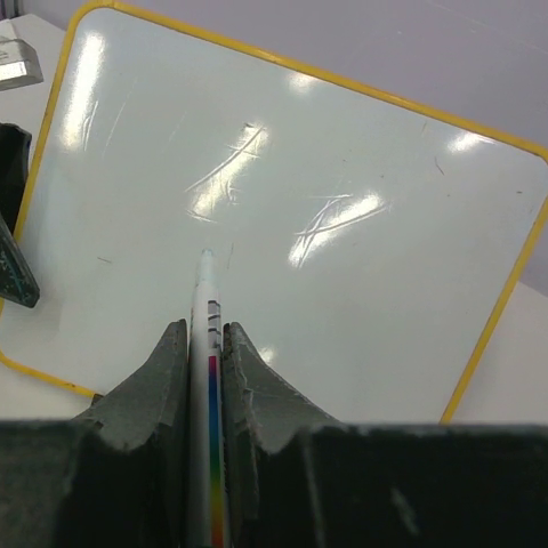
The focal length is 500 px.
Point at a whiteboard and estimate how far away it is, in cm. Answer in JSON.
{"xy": [364, 204], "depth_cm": 32.0}
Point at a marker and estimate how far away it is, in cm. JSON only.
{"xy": [206, 453], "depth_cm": 10.3}
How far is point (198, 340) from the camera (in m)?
0.138
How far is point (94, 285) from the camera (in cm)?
37.3
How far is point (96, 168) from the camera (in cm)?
35.4
